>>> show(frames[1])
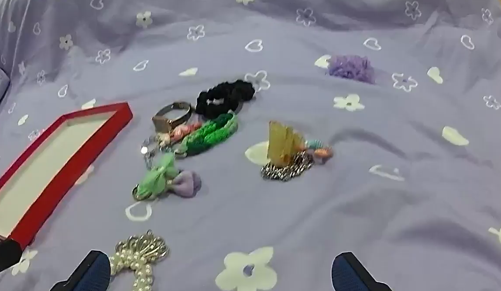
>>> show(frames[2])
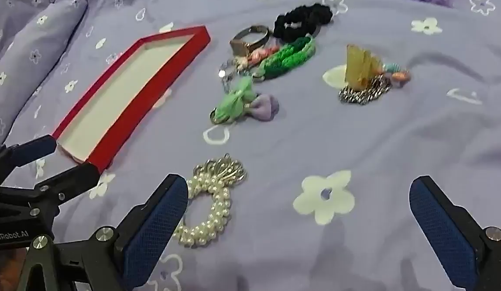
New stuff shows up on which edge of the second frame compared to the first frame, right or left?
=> left
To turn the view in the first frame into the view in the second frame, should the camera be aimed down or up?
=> down
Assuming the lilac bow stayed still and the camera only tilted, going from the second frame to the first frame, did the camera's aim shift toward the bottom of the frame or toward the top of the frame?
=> toward the top of the frame
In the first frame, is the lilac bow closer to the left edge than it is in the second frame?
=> yes
